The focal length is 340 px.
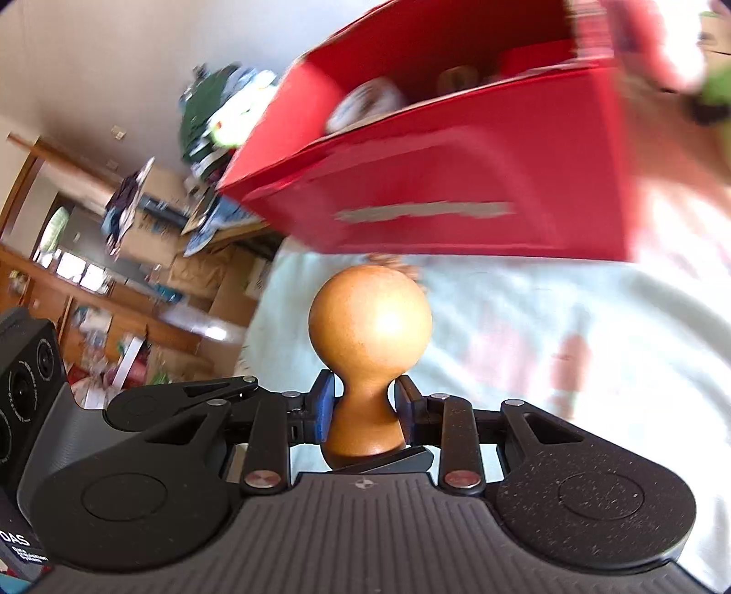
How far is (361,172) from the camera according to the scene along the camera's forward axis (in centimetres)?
17.5

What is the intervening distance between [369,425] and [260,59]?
99.0cm

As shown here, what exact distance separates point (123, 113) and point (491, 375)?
5.717ft

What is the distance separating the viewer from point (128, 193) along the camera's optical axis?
3.432 feet

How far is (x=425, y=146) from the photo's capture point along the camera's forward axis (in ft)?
0.453

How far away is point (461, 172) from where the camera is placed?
0.480 ft

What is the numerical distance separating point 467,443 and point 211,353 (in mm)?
2575

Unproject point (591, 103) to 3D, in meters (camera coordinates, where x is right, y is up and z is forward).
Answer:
(0.074, 0.063, 0.080)

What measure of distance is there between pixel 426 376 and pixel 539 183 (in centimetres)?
14.2

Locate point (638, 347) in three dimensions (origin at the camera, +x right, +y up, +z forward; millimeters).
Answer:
(144, -27, 136)

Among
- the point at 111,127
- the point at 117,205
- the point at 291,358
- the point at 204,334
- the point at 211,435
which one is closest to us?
the point at 211,435

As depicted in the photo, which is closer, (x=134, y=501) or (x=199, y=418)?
(x=134, y=501)

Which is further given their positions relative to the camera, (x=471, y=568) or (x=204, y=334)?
(x=204, y=334)

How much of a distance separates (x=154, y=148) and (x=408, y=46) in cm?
167.8

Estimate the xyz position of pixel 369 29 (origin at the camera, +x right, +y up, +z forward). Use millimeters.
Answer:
(4, 253, 250)

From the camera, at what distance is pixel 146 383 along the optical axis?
72.15 inches

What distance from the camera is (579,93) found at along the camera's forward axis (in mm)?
79

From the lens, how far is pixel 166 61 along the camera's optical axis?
2.554 ft

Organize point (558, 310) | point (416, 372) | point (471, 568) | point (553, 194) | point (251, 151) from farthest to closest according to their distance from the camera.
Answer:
point (251, 151), point (416, 372), point (558, 310), point (553, 194), point (471, 568)

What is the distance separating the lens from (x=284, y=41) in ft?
2.202

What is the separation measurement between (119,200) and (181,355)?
4.447ft

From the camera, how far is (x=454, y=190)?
0.535 feet

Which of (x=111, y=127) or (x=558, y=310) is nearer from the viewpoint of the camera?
(x=558, y=310)
